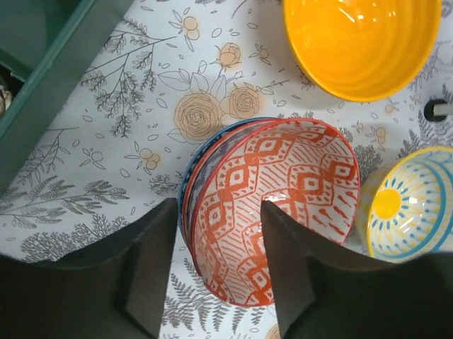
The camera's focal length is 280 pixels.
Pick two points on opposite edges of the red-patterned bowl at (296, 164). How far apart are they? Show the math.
Physical span ≈ 11.2 cm
Opposite edges: (198, 271), (348, 143)
Span in the image = √((348 - 198)² + (271 - 143)²) = 197 px
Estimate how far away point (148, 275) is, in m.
0.092
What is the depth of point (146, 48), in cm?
20.9
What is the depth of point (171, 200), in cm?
14.0
